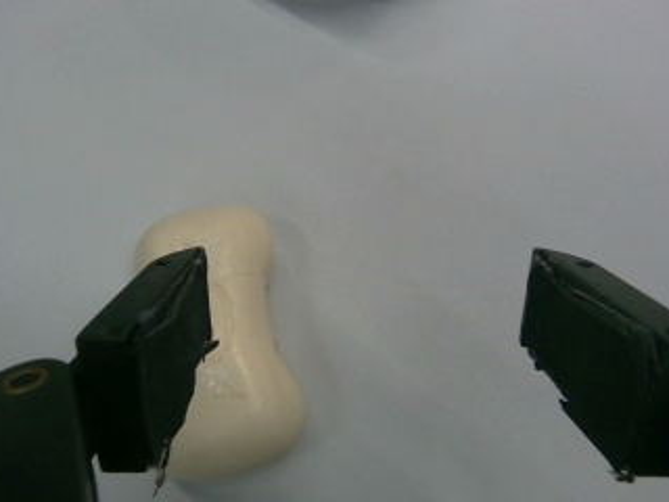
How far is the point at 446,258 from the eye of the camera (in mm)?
190

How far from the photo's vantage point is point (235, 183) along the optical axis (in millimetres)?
202

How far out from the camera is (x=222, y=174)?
8.03 inches

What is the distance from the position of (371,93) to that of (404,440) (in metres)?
0.16

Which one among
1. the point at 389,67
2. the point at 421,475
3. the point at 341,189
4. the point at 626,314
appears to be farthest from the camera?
the point at 389,67

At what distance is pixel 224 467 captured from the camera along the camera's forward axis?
0.14m

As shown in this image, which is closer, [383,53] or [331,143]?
[331,143]

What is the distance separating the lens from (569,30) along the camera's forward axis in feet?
0.78

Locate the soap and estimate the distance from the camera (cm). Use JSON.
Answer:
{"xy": [235, 346], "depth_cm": 14.6}

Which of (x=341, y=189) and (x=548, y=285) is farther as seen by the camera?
(x=341, y=189)

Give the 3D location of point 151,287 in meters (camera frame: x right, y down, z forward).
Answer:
(-0.032, 0.006, 0.079)

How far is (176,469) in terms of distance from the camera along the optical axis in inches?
5.48

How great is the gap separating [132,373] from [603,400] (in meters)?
0.07

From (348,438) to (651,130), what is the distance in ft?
0.64

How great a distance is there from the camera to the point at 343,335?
0.584 feet

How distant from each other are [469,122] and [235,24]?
0.432ft

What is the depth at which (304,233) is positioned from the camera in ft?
0.64

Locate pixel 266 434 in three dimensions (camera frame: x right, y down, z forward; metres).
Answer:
(-0.021, 0.056, 0.140)
